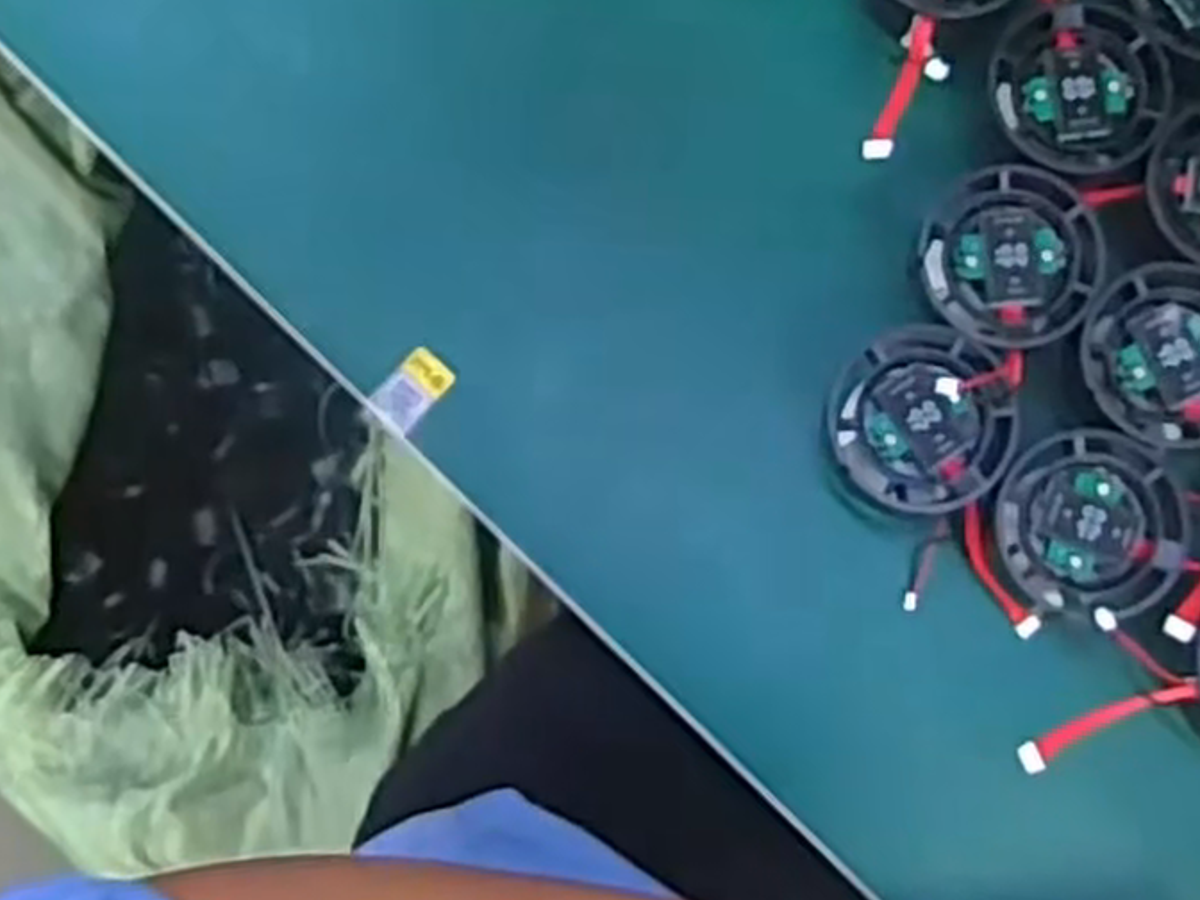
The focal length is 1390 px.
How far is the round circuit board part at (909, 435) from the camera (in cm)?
39.9
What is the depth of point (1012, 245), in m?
0.401
